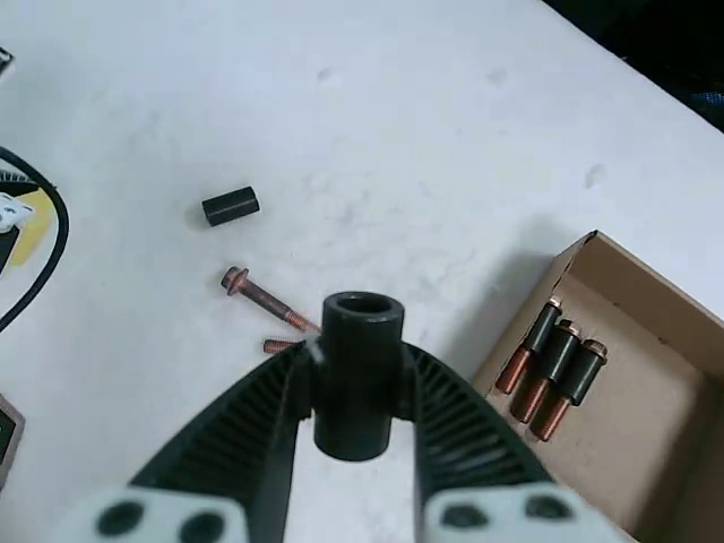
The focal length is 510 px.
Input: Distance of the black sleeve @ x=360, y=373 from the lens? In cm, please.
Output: 11.9 centimetres.
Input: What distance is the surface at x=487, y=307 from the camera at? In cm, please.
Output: 34.4 centimetres.
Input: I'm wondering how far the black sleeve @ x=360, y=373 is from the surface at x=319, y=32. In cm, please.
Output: 34.5 centimetres.
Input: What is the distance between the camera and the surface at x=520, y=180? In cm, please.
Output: 37.7 centimetres.
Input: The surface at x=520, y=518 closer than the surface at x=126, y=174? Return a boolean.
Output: True
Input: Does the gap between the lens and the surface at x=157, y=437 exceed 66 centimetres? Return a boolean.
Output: False
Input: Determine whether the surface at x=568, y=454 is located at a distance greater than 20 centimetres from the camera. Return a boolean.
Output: True
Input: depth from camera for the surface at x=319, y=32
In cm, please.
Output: 39.2 centimetres.
